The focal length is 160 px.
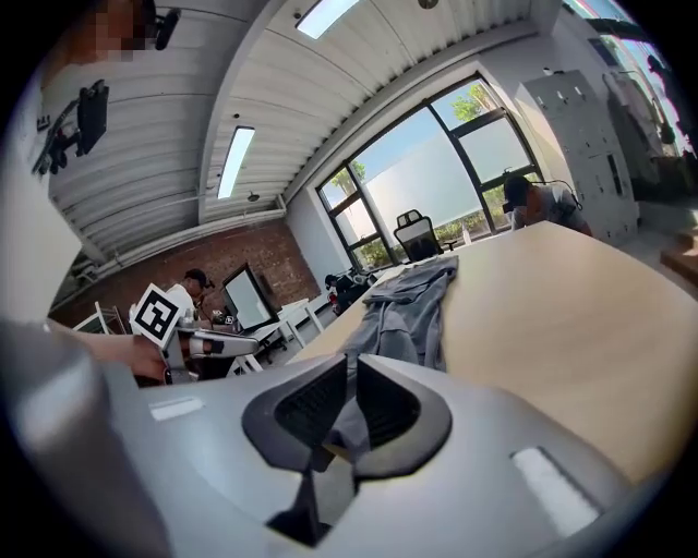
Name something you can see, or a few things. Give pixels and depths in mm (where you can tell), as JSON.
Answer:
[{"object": "grey garment", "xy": [410, 305], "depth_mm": 474}, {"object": "table", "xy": [545, 317]}, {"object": "person", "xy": [529, 201]}]

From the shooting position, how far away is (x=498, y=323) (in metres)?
0.257

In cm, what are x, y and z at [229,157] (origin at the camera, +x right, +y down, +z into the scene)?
(-132.0, -124.0, 125.6)

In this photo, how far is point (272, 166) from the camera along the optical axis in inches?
88.54

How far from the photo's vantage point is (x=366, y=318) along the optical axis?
52.3cm

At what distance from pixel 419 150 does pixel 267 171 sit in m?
2.447

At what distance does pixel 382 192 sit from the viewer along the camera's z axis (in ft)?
8.480

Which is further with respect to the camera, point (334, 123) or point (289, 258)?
point (289, 258)

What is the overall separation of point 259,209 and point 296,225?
93.6 centimetres

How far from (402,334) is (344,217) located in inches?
123.54

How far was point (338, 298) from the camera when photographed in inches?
101.86

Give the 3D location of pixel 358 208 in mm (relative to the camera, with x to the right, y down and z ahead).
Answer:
(64, -1242, 2942)

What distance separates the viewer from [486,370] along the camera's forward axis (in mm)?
193

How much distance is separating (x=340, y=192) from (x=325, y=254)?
130.8 cm

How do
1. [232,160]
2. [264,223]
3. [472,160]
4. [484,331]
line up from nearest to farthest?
1. [484,331]
2. [232,160]
3. [472,160]
4. [264,223]

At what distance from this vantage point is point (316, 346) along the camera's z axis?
0.553m

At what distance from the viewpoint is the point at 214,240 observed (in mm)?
2508

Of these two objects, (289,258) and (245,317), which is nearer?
(245,317)
